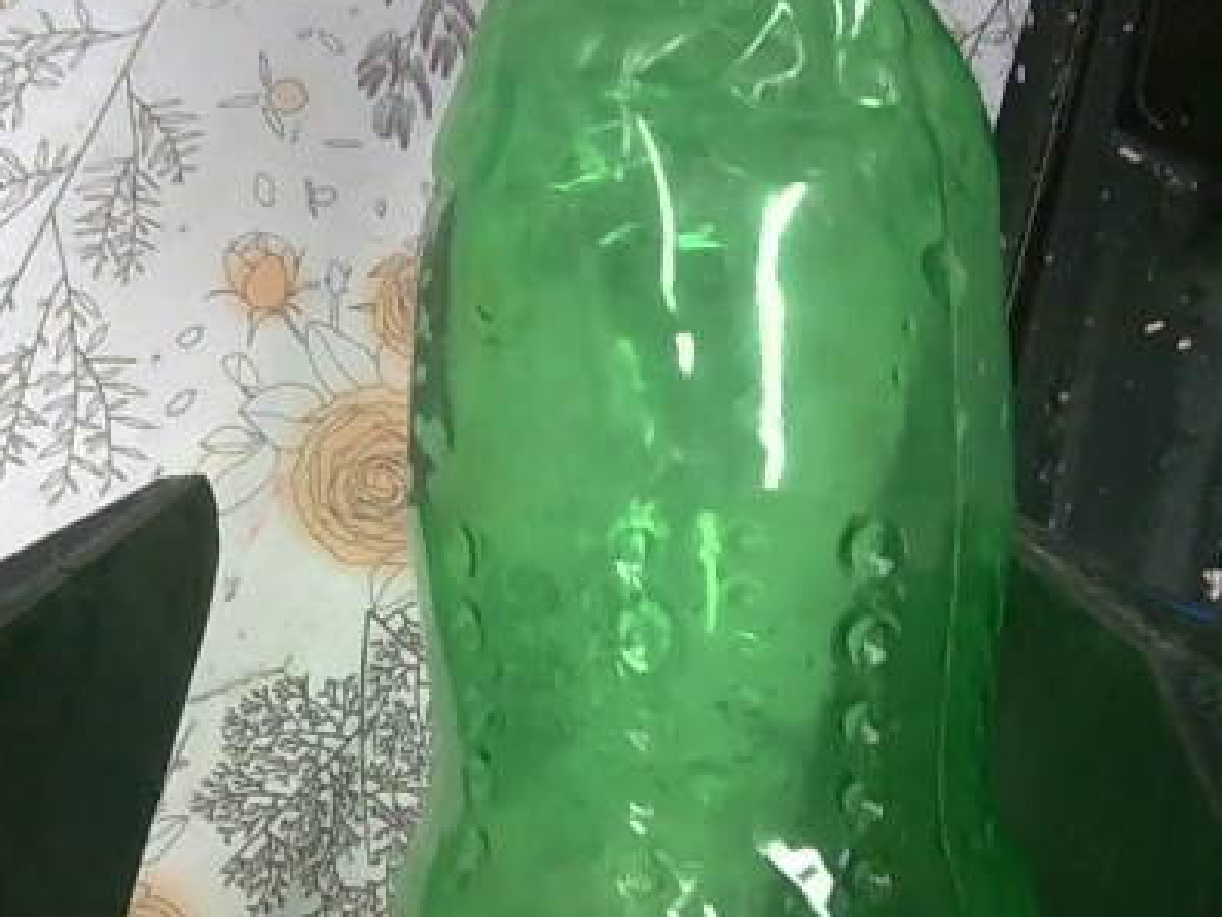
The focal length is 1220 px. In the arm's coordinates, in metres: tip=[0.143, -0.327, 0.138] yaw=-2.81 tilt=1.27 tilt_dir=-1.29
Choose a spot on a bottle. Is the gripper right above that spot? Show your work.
Bottle: pixel (711, 866)
Spot straight below the gripper: (569, 512)
Offset right in the image ~ 0.004 m
Offset up in the image ~ -0.041 m
Image right, in the arm's axes = (cos(yaw), sin(yaw)) = (cos(-2.81), sin(-2.81)) = (-0.946, -0.326)
Image up, in the arm's axes = (-sin(yaw), cos(yaw)) = (0.326, -0.946)
Move = offset right * image right + offset up * image up = 0.004 * (-0.946, -0.326) + (-0.041) * (0.326, -0.946) = (-0.017, 0.037) m
Goal = tip + move = (0.143, -0.327) + (-0.017, 0.037) = (0.126, -0.290) m
Length of the move = sqrt((-0.017)**2 + 0.037**2) = 0.041 m
Lined up (within 0.02 m)? 0.041 >= 0.02, so no
